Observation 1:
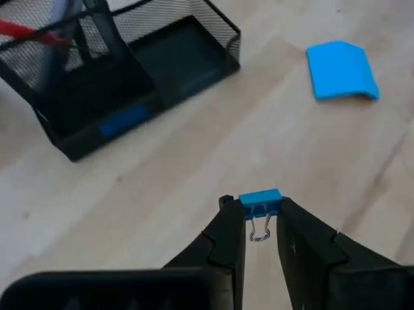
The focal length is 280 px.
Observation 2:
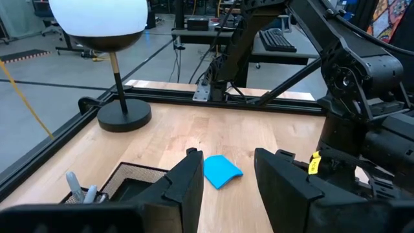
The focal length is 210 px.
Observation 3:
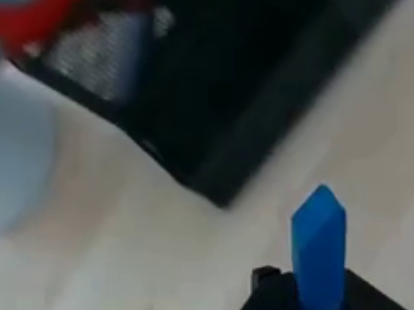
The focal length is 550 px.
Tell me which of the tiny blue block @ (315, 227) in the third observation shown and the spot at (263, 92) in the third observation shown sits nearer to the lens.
the tiny blue block @ (315, 227) in the third observation shown
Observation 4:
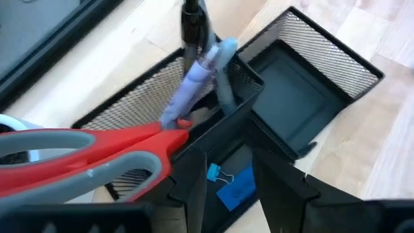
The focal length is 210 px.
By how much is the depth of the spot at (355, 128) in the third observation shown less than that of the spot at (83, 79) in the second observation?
112.9 inches
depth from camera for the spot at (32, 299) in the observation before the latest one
12.4 inches
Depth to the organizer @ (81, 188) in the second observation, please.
11.5 inches
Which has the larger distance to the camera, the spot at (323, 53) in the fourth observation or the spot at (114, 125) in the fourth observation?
the spot at (323, 53) in the fourth observation
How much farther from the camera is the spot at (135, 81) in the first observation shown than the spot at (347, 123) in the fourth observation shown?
3.8 inches
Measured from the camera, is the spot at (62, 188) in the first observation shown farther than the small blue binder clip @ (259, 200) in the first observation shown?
yes
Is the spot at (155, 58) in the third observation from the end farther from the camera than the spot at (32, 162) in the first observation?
yes
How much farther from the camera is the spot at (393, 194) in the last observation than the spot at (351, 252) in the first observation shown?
5.1 inches
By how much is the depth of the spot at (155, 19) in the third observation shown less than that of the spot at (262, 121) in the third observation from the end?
15.0 inches
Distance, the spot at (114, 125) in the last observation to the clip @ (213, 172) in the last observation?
4.0 inches
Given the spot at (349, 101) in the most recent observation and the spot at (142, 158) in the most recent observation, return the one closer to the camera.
the spot at (142, 158) in the most recent observation
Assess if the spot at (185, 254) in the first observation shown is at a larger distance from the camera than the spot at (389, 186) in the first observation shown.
no
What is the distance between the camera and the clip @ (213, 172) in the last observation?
7.7 inches
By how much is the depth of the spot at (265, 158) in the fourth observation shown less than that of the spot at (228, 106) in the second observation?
24.4 inches
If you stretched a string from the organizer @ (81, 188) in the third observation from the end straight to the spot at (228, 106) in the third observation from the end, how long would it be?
19.8 inches
